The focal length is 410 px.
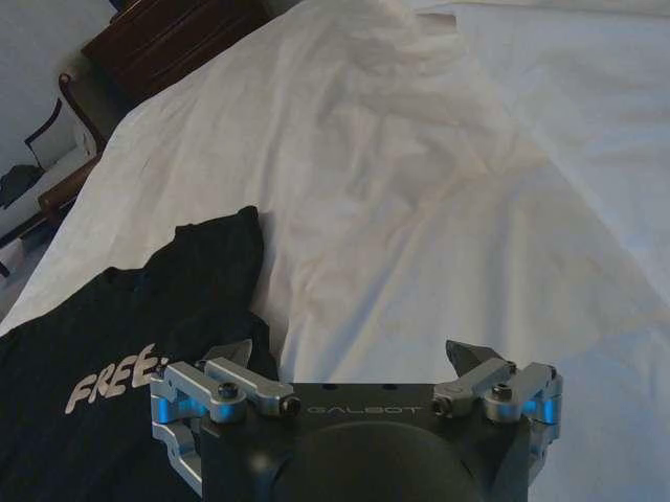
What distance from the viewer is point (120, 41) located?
265.4cm

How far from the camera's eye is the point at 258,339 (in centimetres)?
40.2

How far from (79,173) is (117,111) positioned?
156.5 cm

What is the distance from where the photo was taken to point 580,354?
252 mm

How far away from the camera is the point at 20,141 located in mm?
3457

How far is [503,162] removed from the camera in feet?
1.315

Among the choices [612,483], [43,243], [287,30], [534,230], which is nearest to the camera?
[612,483]

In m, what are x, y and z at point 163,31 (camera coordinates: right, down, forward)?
(-1.088, -1.457, 2.647)

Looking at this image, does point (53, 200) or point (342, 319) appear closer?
point (342, 319)

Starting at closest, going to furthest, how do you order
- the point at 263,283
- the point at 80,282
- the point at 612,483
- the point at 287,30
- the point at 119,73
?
the point at 612,483
the point at 263,283
the point at 80,282
the point at 287,30
the point at 119,73

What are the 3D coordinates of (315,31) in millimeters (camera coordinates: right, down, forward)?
(-34, -504, 919)

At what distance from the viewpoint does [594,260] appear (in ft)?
0.922

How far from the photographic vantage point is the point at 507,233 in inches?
13.20

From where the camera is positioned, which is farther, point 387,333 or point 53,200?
point 53,200

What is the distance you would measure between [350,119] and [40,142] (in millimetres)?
3819

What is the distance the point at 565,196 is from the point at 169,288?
19.40 inches

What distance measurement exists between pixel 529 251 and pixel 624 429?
135 millimetres

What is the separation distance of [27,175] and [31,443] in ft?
12.309

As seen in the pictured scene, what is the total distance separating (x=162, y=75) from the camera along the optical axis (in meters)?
2.828

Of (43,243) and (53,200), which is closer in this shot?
(53,200)

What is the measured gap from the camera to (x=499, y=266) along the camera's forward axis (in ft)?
1.053

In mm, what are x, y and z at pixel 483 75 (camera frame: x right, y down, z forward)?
(176, -208, 472)

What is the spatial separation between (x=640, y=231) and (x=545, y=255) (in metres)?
0.062
